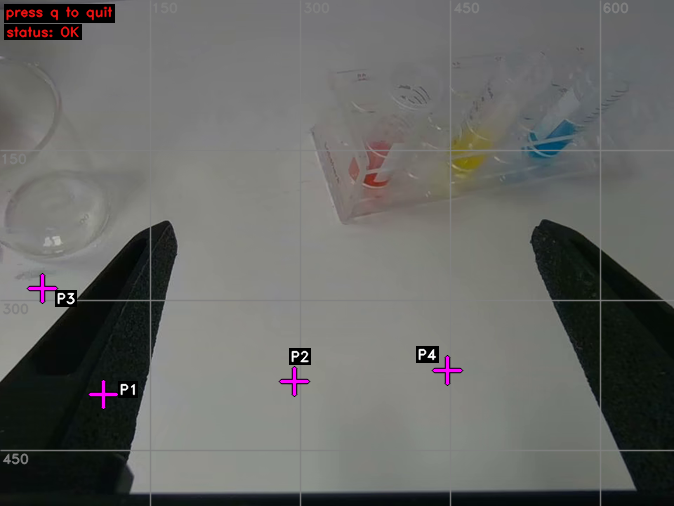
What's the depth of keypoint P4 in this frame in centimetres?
Estimated at 31.6 centimeters.
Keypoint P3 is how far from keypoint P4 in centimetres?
approx 28.0 centimeters
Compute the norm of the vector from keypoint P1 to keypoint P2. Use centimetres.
~22.9 centimeters
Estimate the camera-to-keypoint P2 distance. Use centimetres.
29.6 centimeters, roughly.
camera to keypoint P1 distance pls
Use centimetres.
I'd say 7.5 centimeters.
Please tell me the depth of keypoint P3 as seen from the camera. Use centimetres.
It's about 29.2 centimeters away.
